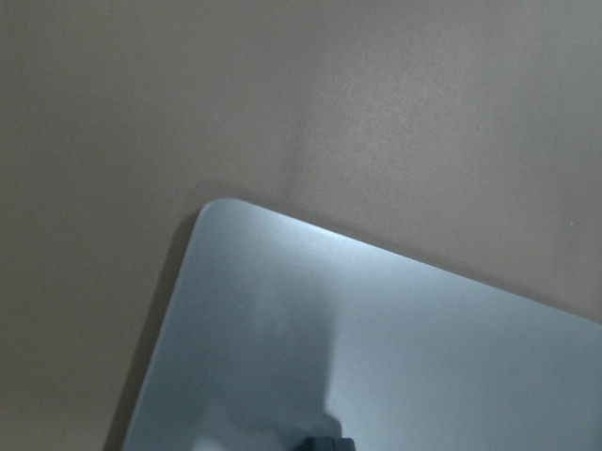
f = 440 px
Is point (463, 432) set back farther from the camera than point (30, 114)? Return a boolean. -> True
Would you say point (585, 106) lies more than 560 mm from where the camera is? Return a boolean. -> False
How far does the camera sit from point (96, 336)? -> I'd estimate 141 mm.
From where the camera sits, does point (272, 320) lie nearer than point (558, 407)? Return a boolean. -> True
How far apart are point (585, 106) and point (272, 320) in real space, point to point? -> I get 198 mm.
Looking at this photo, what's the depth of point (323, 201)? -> I'd estimate 172 mm.
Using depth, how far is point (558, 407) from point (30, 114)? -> It's about 240 mm.
